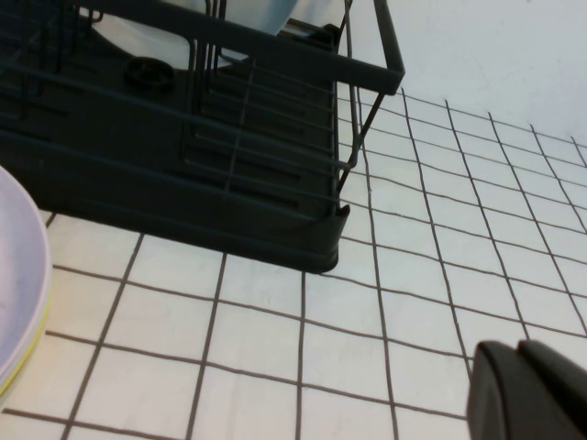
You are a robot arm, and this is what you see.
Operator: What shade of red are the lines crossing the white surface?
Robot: They aren't red; they're dark, nearly black.
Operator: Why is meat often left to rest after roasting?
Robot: Resting lets the juices settle back through the meat, so less is lost when it is carved.
Operator: closer one? point column 502, row 105 / the spot @ column 252, row 14
Format: JSON
Robot: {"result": "spot @ column 252, row 14"}
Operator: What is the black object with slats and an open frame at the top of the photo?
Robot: A dish rack
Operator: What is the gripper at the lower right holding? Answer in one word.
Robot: Nothing
Operator: what is distance of the gridded table @ column 276, row 368 to the camera
Answer in inches. Format: JSON
Robot: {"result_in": 10.7}
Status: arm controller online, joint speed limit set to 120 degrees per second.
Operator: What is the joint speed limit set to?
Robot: The joint speed limit is set to 120 degrees per second.
